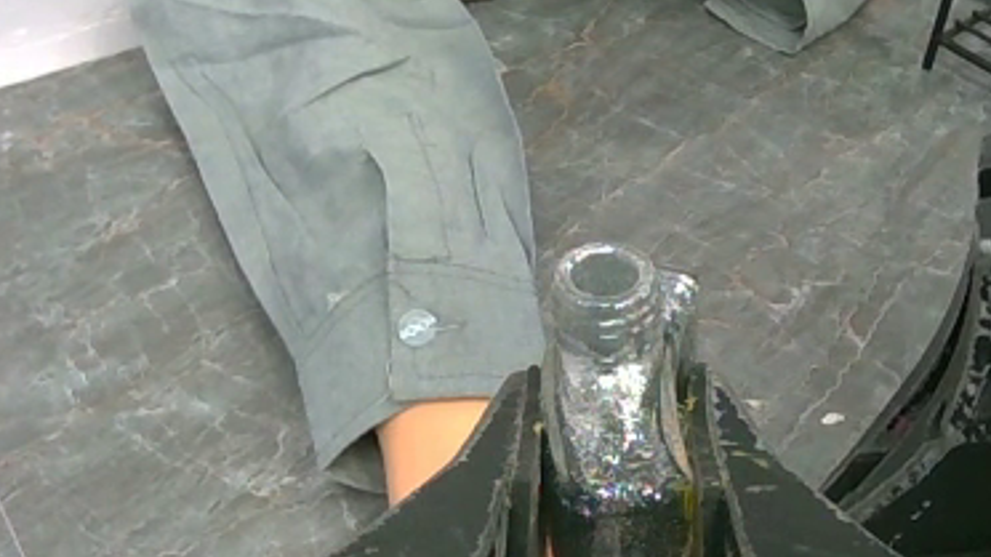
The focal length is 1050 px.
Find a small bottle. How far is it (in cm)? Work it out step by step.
Location: (619, 510)
Edges: (549, 433), (677, 435)
Size in pixels = sqrt((677 - 549)**2 + (435 - 433)**2) = 128 px
Physical size ~ 1.4 cm
Depth = focal length * physical size / size in pixels = 1050 * 1.4 / 128 = 11.5 cm
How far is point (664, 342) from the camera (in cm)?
12.4
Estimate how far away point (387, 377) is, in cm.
31.1
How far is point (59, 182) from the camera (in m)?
0.427
